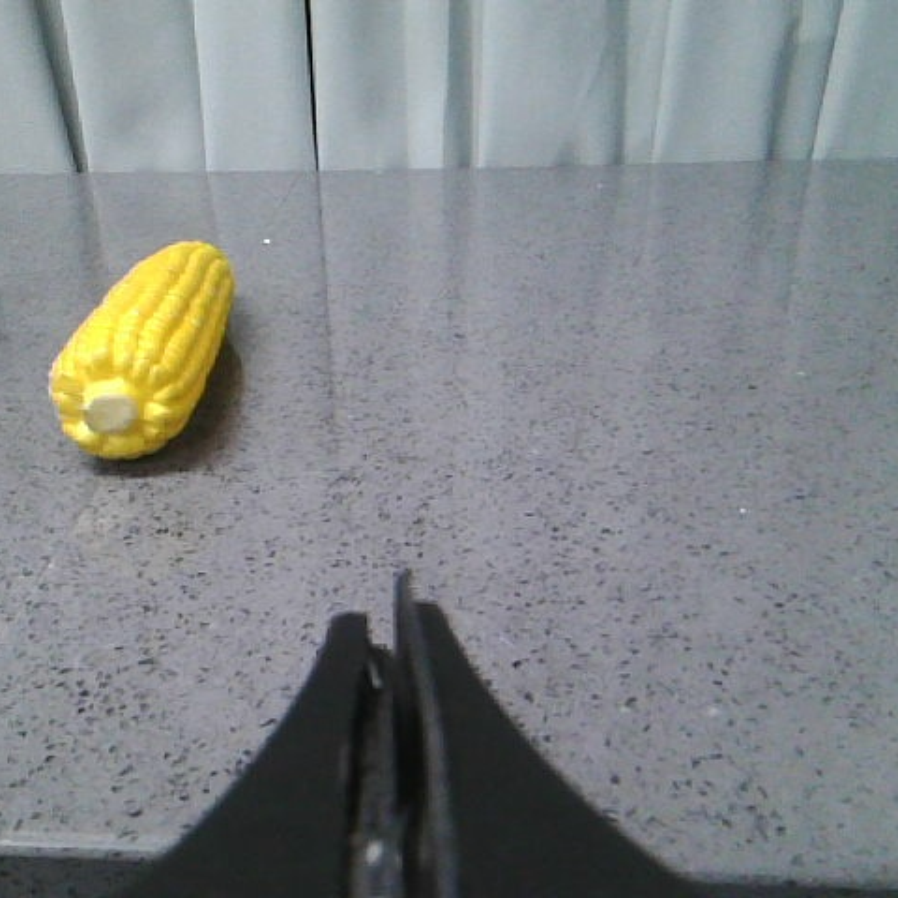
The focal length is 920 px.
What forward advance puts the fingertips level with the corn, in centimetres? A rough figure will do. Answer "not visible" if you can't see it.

20 cm.

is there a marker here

Nope.

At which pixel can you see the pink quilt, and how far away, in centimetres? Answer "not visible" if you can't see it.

not visible

